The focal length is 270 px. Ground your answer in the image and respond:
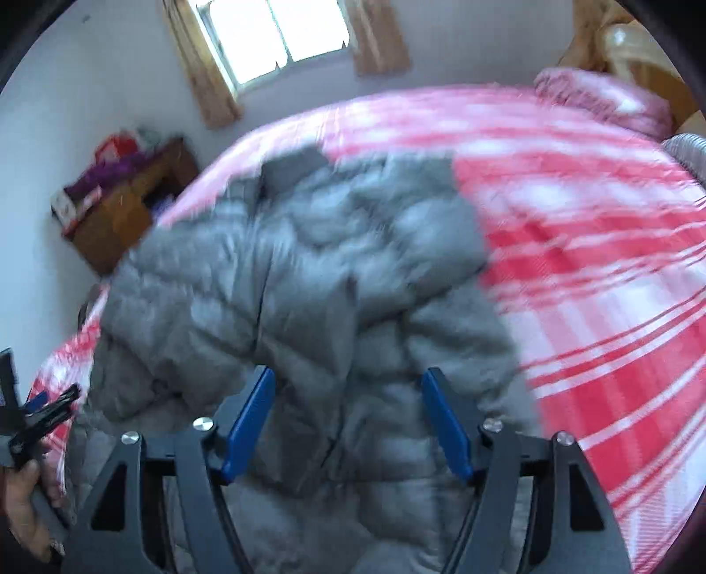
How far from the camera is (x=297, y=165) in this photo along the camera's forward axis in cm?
34.0

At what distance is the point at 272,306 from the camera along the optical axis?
0.188 meters

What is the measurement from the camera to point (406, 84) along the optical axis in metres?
1.447

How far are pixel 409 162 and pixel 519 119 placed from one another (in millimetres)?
471

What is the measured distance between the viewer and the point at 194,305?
0.221m

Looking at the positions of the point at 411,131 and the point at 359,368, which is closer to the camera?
the point at 359,368

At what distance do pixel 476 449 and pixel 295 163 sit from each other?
38.0cm

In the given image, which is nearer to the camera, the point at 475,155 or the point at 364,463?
the point at 364,463

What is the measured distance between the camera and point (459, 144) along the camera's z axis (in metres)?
0.370

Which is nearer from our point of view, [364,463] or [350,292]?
[364,463]

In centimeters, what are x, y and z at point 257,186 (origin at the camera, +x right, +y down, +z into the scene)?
(-12.4, -16.5, 34.9)

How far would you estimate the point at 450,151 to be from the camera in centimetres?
35.7

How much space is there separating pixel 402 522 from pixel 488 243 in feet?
0.720

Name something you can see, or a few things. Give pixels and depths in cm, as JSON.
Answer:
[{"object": "grey puffer jacket", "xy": [309, 273], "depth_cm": 19.7}]

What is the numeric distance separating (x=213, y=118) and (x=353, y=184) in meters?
2.063

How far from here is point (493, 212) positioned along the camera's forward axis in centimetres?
23.8

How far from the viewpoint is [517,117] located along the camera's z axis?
0.443 metres

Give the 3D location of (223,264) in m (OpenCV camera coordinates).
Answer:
(-0.128, -0.040, 0.265)
